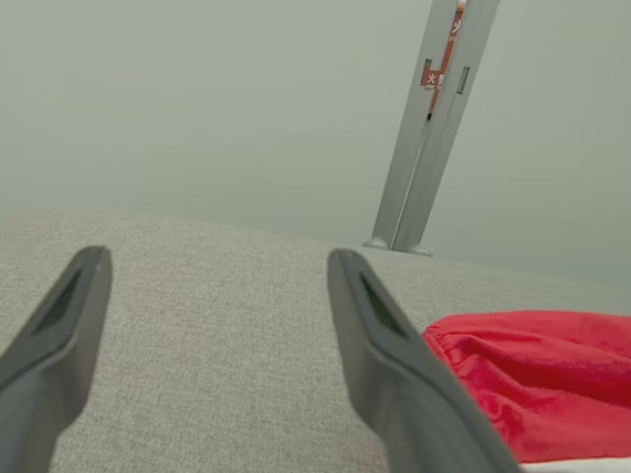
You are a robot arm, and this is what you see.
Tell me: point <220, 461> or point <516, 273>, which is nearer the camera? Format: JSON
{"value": "point <220, 461>"}
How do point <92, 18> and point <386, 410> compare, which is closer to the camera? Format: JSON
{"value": "point <386, 410>"}
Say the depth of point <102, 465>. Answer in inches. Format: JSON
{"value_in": 9.6}
